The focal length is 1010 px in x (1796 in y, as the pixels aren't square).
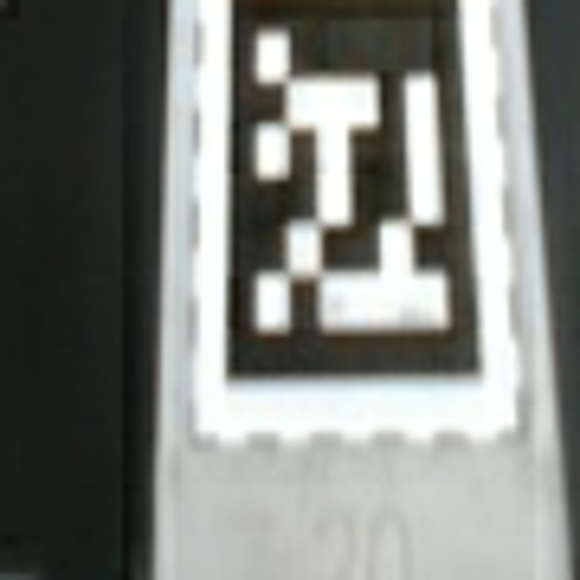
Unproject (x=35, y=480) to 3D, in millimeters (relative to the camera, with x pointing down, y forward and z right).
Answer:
(18, 175, -43)

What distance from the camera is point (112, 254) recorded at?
18.4cm

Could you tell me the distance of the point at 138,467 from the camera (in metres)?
0.176

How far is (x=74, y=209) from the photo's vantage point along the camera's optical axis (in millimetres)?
185

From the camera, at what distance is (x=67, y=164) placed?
18.7cm

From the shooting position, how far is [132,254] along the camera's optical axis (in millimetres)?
184

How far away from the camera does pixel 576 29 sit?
0.653ft

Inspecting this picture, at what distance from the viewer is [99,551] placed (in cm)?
17.3

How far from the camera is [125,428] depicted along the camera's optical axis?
0.178 m

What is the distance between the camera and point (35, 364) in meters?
0.179

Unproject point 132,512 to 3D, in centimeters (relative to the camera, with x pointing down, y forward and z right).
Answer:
(2.1, 17.5, -2.7)
